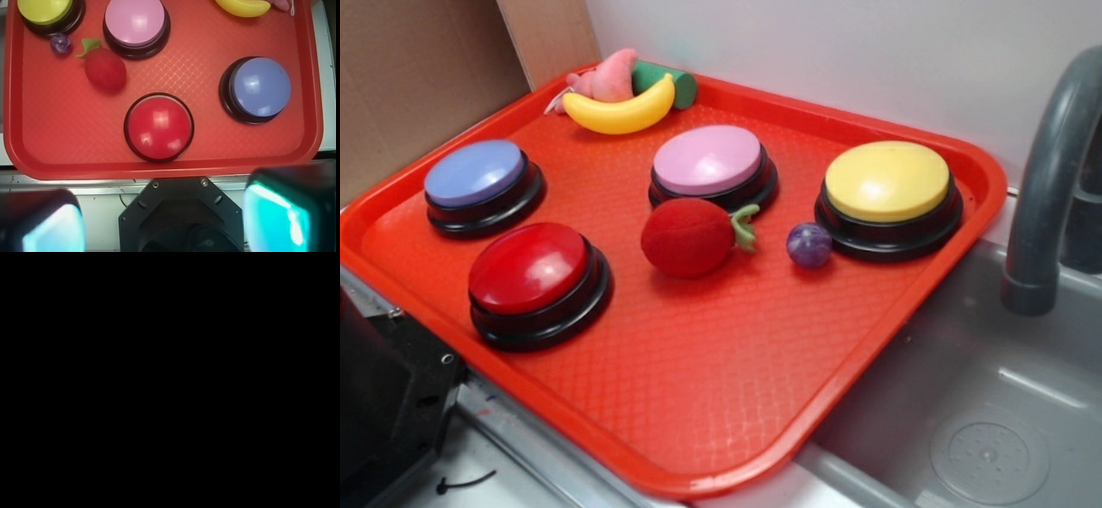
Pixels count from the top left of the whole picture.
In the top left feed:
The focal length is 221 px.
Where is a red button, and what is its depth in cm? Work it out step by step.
Location: (157, 126)
Edge pixels: (137, 101), (180, 154)
Span in pixels = sqrt((180 - 137)^2 + (154 - 101)^2) = 68 px
Actual span ≈ 7.7 cm
Distance from the camera = focal length * actual span / span in pixels = 221 * 7.7 / 68 = 25.0 cm
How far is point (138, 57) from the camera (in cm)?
27.7
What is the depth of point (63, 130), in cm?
27.8
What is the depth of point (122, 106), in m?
0.282
